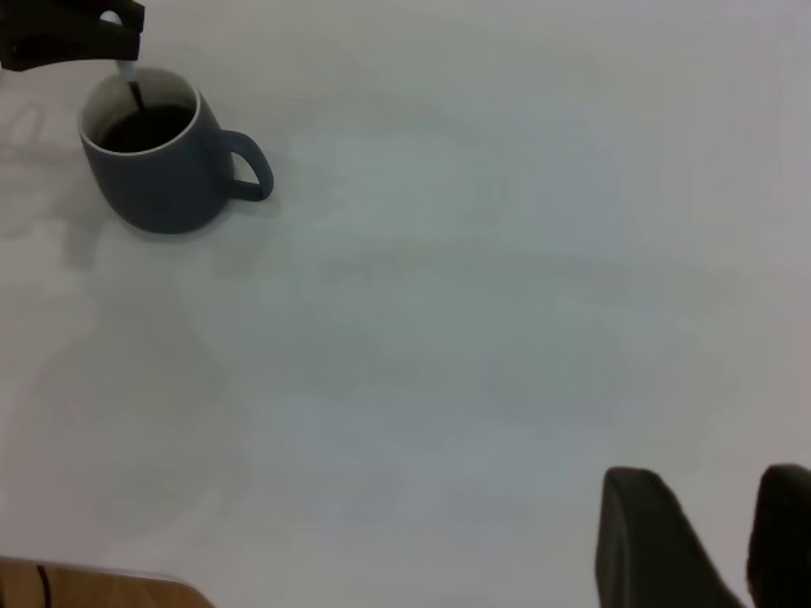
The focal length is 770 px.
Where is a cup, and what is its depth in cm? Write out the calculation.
Position in the image: (172, 186)
Edge pixels: (96, 178), (217, 124)
Size in pixels = √((217 - 96)² + (178 - 124)²) = 133 px
True size ≈ 9.3 cm
Distance from the camera = focal length × true size / size in pixels = 770 × 9.3 / 133 = 53.8 cm
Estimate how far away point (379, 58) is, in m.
0.679
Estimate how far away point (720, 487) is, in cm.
48.6
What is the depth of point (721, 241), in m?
0.579
